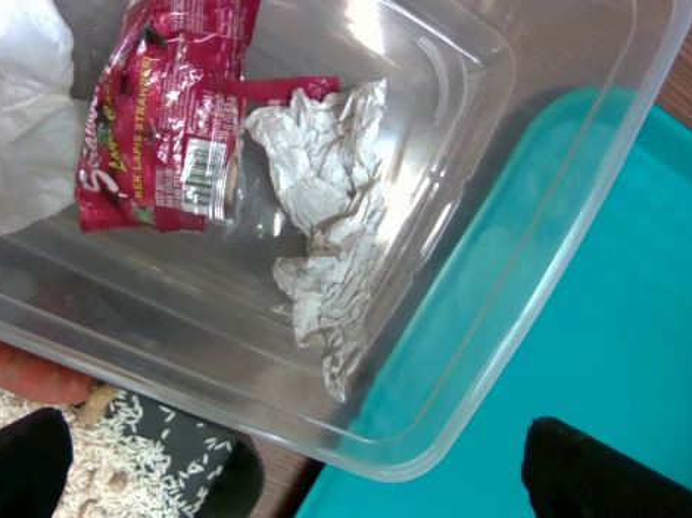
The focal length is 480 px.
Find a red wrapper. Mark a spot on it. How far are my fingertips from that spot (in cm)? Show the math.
Where the fingertips would meet: pixel (294, 435), depth: about 9.5 cm
Red wrapper: pixel (167, 119), depth: about 19.9 cm
Forward = object depth - fingertip depth = 19.9 - 9.5 = 10.4 cm
Right of the fingertips: about -5.4 cm
Down from the fingertips: about -9.5 cm
Straight-line distance = sqrt(forward^2 + right^2 + down^2) = sqrt(10.4^2 + (-5.4)^2 + (-9.5)^2) = 15.1 cm
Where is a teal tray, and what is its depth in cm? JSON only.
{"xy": [592, 280], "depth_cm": 26.9}
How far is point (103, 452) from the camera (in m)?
0.242
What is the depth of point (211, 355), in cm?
23.9
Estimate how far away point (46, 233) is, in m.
0.216
